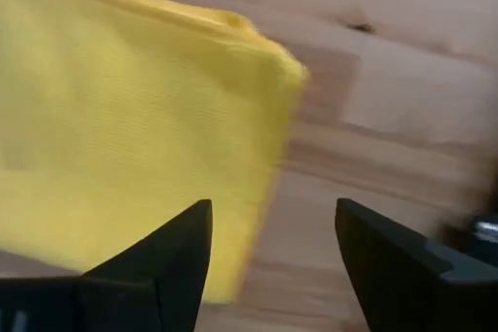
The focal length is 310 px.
[request] 5.5 centimeters forward along the gripper axis — would that still leave it short of the yellow towel located at column 116, row 93? Reply YES or NO.
[reply] YES.
[request] How far above or below the gripper's pointing line is the yellow towel located at column 116, row 93 in the wrist camera image?
[reply] 3.0 centimeters up.
[request] The yellow towel located at column 116, row 93 right of the gripper? Reply YES or NO.
[reply] NO.
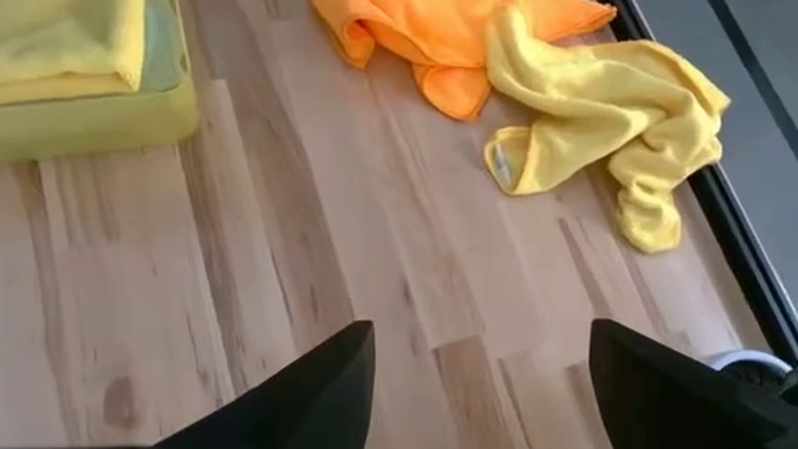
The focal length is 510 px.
[request] 22 centimeters forward along the gripper axis — would that still leave it short of the cloth located at column 414, row 8? Reply YES or NO.
[reply] YES.
[request] How far above or below the gripper's pointing line is the yellow towel located at column 629, row 102 in the wrist camera image?
[reply] 2.3 centimeters up.
[request] The cloth located at column 414, row 8 right of the gripper? Reply YES or NO.
[reply] NO.
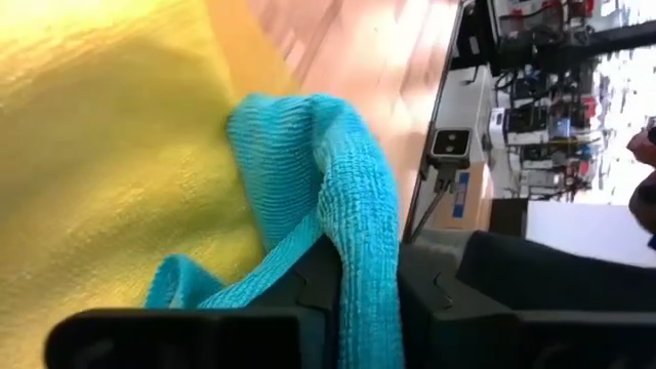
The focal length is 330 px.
[request] 7 centimeters forward along the gripper axis — would that still leave it short of the yellow towel located at column 128, row 72? Reply YES or NO.
[reply] NO.
[request] How far above or below the gripper's pointing line is the teal towel located at column 283, row 124 in the wrist camera image?
[reply] 3.4 centimeters up.
[request] The yellow towel located at column 128, row 72 right of the gripper? Reply YES or NO.
[reply] NO.
